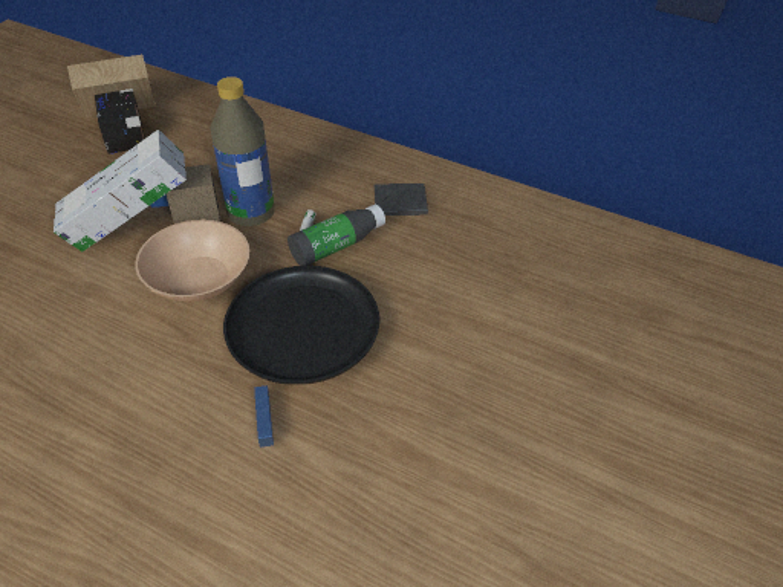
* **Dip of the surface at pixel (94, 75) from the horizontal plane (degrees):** 26
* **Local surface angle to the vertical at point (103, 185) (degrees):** 59
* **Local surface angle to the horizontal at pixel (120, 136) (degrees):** 90
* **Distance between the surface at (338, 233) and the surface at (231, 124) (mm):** 186
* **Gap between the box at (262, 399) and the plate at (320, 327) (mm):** 6
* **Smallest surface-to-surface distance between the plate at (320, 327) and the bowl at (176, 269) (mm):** 12
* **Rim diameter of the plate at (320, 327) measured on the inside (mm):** 174
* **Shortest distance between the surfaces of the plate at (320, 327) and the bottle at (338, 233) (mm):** 7
